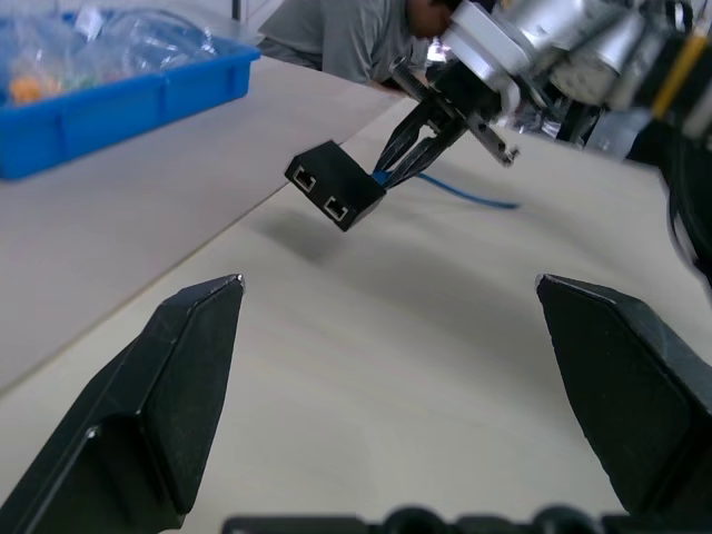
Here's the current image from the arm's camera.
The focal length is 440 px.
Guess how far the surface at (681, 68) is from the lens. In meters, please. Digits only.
0.28
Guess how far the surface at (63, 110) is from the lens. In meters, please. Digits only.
0.34
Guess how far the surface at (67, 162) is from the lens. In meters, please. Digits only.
0.38
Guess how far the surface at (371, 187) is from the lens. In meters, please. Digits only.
0.31
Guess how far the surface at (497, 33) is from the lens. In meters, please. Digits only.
0.27
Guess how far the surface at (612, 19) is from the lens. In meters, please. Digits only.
0.28
